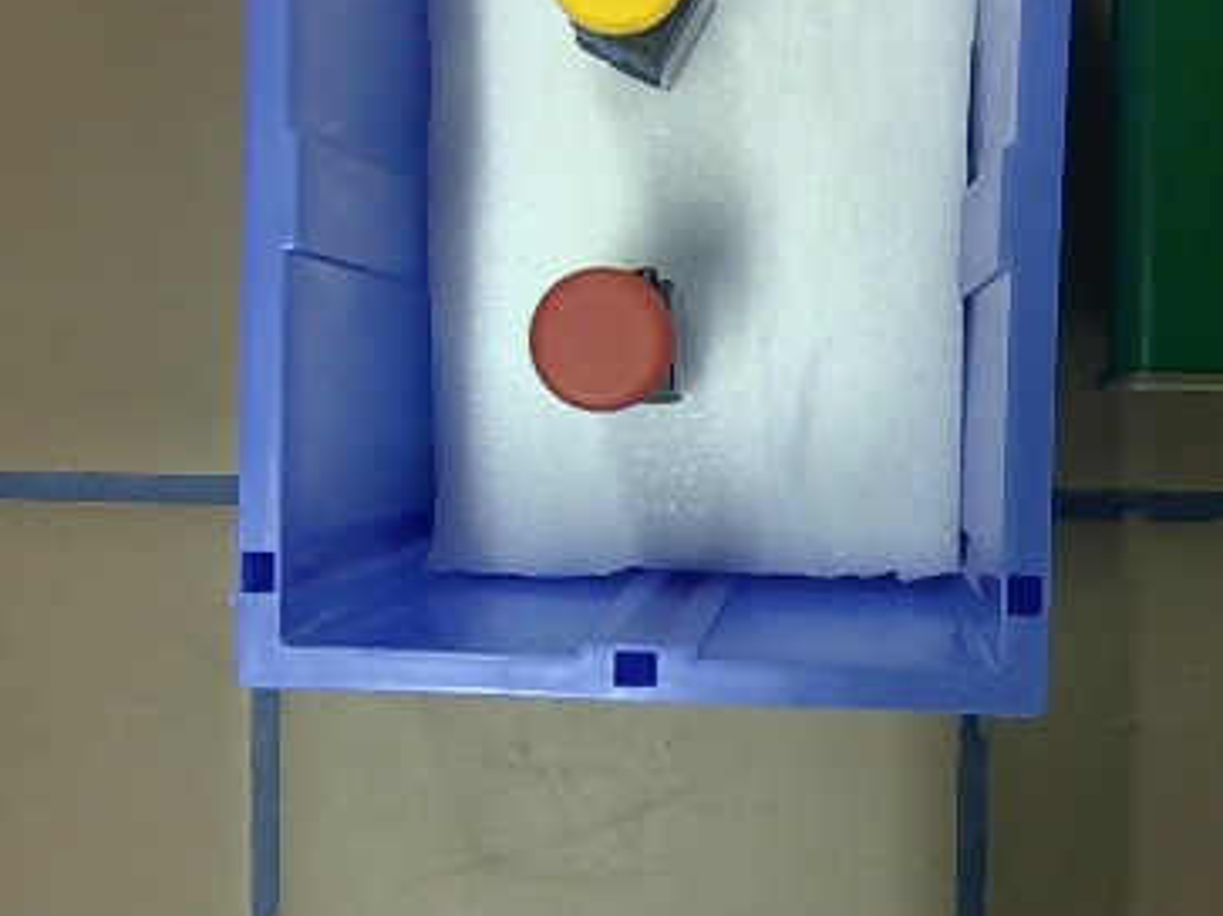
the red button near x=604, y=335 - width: 0.038 metres
